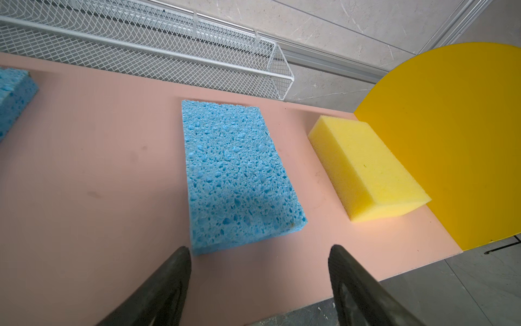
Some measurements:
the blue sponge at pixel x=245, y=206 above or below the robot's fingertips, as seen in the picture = above
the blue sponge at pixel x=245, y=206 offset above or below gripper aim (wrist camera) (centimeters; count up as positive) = 0.9
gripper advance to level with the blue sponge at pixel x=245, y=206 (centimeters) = 2.8
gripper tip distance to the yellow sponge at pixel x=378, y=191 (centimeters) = 11.2
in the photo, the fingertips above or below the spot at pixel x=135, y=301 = above
